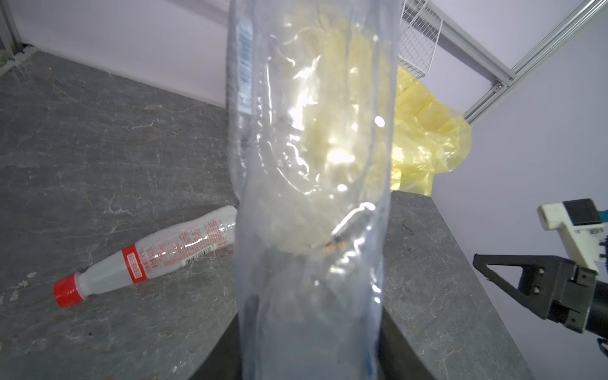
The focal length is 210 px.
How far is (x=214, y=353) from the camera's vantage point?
65 millimetres

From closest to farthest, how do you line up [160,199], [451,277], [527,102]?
[160,199], [451,277], [527,102]

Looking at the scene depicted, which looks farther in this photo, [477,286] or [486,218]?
[486,218]

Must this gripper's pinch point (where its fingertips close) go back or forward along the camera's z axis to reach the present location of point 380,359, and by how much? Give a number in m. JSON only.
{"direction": "back", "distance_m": 0.020}

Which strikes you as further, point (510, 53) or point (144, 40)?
point (510, 53)

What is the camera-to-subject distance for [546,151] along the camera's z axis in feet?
1.94

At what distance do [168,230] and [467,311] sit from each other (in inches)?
27.09

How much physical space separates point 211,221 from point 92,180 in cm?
20.0

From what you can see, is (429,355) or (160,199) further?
(429,355)

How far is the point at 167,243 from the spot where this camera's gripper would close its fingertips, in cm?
25.7

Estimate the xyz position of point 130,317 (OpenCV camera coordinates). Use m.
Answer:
(-0.217, 0.149, 0.260)

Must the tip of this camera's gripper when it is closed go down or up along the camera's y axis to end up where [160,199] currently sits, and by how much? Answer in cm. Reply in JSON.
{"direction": "up", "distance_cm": 3.2}

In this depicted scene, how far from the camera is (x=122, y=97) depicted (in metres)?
0.44

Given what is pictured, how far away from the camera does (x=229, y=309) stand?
12.27 inches

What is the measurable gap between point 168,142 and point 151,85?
0.609 feet

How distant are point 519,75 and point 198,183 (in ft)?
3.09

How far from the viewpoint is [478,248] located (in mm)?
687

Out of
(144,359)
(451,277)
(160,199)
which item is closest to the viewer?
(144,359)

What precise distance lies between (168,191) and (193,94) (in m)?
0.30

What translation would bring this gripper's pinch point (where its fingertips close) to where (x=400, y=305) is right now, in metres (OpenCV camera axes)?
(0.196, 0.184, 0.361)

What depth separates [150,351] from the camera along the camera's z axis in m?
0.25

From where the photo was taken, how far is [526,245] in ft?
1.94

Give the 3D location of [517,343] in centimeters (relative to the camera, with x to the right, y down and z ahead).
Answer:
(55.2, 38.9, 56.4)

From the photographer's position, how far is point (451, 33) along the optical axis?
1.746 ft

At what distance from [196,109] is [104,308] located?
1.337 ft

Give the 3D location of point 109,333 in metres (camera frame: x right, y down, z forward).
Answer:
(-0.229, 0.158, 0.245)

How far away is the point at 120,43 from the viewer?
1.493 ft
